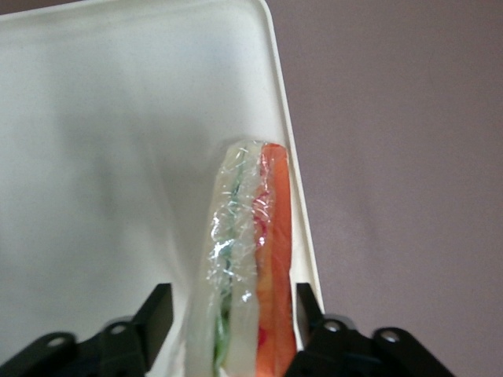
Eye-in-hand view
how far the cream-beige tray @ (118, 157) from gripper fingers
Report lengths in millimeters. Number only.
130
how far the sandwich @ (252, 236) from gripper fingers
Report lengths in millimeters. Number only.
37
